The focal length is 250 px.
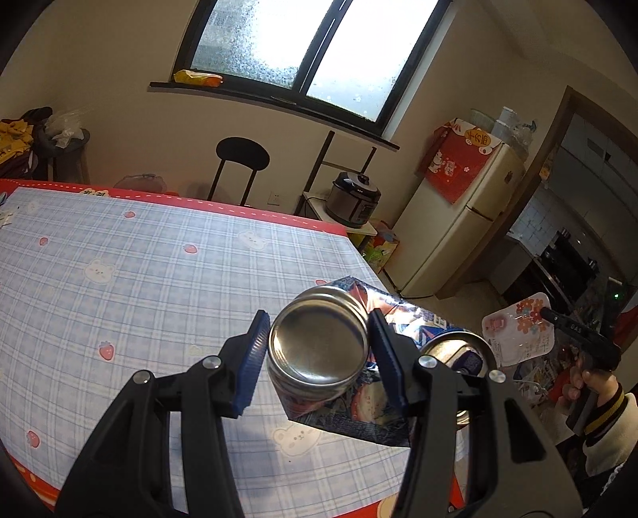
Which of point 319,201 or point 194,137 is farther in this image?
point 319,201

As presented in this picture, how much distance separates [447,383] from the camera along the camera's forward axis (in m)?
0.061

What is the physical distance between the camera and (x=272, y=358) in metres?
0.098

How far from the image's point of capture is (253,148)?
929mm

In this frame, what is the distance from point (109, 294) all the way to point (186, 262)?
0.158 m

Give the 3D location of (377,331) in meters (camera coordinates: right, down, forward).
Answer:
(0.025, 0.032, 0.098)

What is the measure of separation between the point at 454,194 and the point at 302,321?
1.645m

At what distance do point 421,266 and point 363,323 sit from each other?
67.24 inches

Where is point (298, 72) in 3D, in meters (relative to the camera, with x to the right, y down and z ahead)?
(-0.121, -1.056, 1.126)

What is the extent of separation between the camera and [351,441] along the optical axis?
0.268 m

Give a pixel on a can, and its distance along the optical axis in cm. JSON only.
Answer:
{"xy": [318, 350], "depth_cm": 10.2}

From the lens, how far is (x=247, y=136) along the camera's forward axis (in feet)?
3.884

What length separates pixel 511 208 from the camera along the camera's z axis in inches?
56.82

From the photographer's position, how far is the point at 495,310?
2.386 meters

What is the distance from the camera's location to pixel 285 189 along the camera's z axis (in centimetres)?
153.4

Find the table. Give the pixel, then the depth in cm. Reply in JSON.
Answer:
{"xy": [140, 271], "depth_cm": 33.8}

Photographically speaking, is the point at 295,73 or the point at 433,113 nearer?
the point at 295,73

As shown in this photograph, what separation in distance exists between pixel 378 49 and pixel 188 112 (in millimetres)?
1218

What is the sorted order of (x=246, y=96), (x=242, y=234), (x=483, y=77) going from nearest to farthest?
(x=242, y=234) < (x=246, y=96) < (x=483, y=77)
